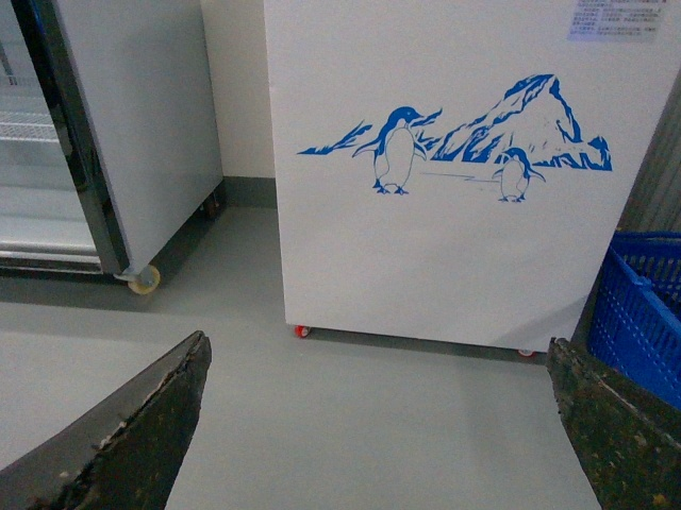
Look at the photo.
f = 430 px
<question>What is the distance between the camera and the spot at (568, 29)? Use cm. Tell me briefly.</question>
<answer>Somewhere near 46.8 cm.</answer>
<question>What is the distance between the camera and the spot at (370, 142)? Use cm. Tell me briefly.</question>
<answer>Somewhere near 56.3 cm.</answer>
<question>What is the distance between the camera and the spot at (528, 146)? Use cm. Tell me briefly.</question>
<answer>Somewhere near 53.2 cm.</answer>
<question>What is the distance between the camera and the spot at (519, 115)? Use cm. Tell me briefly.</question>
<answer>Somewhere near 51.7 cm.</answer>
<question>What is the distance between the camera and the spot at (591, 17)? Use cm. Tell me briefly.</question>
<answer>Somewhere near 45.9 cm.</answer>
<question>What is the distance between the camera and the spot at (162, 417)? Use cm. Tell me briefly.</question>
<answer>Somewhere near 7.8 cm.</answer>
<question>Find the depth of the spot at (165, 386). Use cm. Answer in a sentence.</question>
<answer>It's 7.8 cm away.</answer>
